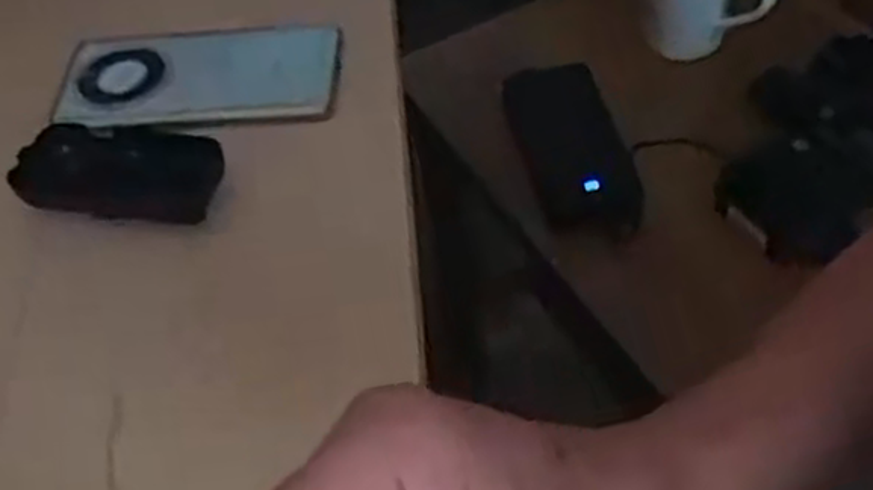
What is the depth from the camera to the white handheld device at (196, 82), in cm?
65.0
